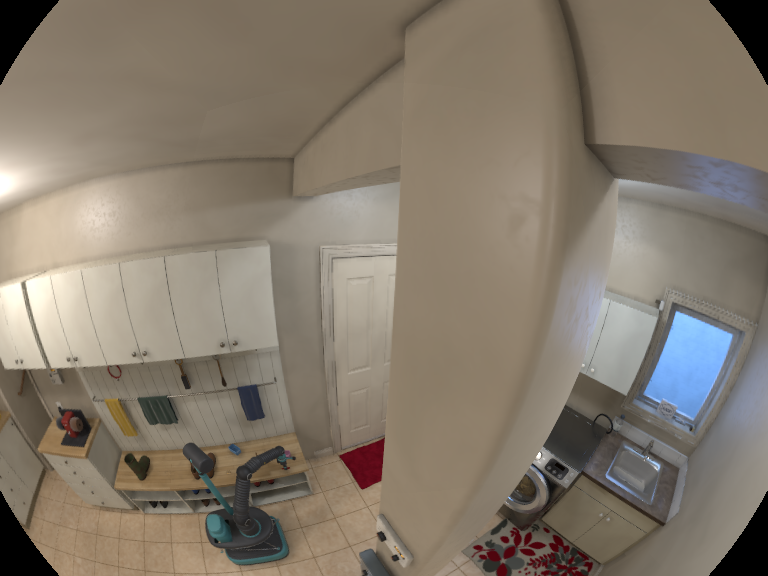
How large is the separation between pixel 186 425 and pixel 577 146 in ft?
8.518

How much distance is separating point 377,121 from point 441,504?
830 millimetres

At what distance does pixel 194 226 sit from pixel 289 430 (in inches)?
72.78

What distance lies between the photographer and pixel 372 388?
2364 mm

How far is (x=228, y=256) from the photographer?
1.191 m

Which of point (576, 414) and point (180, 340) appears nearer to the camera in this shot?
point (180, 340)

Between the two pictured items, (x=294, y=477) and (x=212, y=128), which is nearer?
(x=212, y=128)

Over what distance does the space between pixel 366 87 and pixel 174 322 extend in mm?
1434

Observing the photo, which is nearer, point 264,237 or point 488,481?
point 488,481

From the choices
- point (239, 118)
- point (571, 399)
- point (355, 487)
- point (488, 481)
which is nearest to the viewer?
point (488, 481)

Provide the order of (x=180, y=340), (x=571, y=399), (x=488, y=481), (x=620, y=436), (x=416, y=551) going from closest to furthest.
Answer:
(x=488, y=481) < (x=416, y=551) < (x=180, y=340) < (x=620, y=436) < (x=571, y=399)

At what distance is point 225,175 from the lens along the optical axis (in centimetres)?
131.3

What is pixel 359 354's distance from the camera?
7.158ft

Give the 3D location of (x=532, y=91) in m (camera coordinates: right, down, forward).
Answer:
(0.141, -0.186, 0.170)

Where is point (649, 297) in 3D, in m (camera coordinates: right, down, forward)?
(1.934, 0.069, 1.200)

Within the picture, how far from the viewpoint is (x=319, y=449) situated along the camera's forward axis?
2268 mm

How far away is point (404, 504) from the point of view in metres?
0.494

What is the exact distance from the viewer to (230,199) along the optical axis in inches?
54.13

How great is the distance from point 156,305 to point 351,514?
86.53 inches

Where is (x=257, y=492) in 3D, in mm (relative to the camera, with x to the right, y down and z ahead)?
(-1179, 1906, 1709)

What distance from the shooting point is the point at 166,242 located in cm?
122.6

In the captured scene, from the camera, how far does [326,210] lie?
1.709m

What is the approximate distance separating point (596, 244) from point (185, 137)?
1348 millimetres
